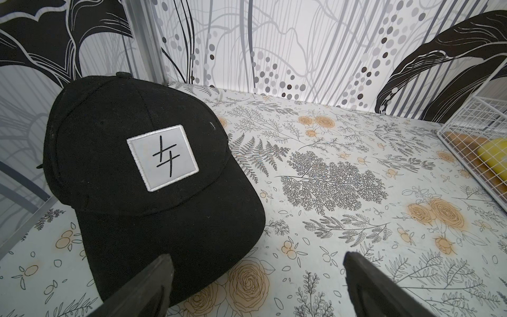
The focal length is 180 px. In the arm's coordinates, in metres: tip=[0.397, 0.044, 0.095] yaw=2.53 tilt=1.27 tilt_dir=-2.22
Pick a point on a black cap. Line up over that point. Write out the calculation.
Black cap: pixel (123, 164)
Spot straight below the gripper: (245, 298)
Gap right in the picture ≈ -0.115 m
Gap up in the picture ≈ 0.078 m
Picture right, in the arm's axes = (cos(yaw), sin(yaw)) = (cos(2.53), sin(2.53)) = (-0.819, 0.574)
Picture up, in the arm's axes = (-sin(yaw), cos(yaw)) = (-0.574, -0.819)
Move = gap right × picture right + gap up × picture up = -0.115 × (-0.819, 0.574) + 0.078 × (-0.574, -0.819) = (0.049, -0.130) m
New position = tip + move = (0.397, 0.044) + (0.049, -0.130) = (0.446, -0.086) m
Distance to move = √(0.049² + (-0.130)²) = 0.139 m
Lined up before the move (within 0.02 m)? 0.139 ≥ 0.02, so no
